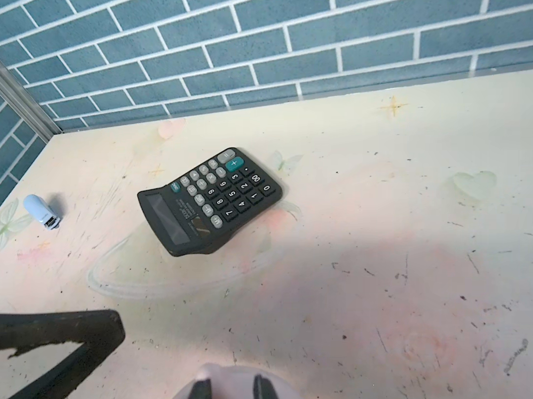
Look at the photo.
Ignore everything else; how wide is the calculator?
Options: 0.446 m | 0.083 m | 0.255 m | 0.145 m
0.145 m
